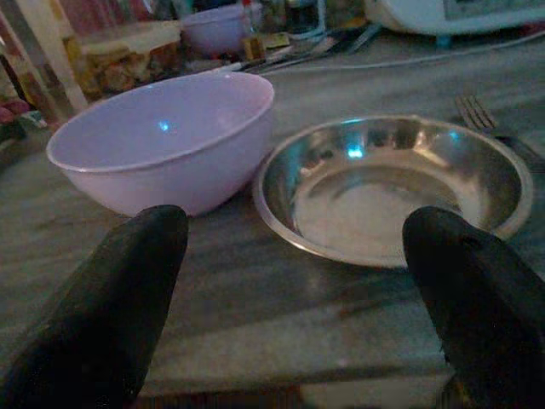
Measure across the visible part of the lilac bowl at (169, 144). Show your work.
Physical size ≈ 13.8 cm
Opposite edges: (48, 144), (267, 144)
Apparent size = 267 - 48 = 219 px
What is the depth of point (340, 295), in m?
0.168
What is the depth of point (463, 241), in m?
0.075
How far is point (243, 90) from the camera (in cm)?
26.4
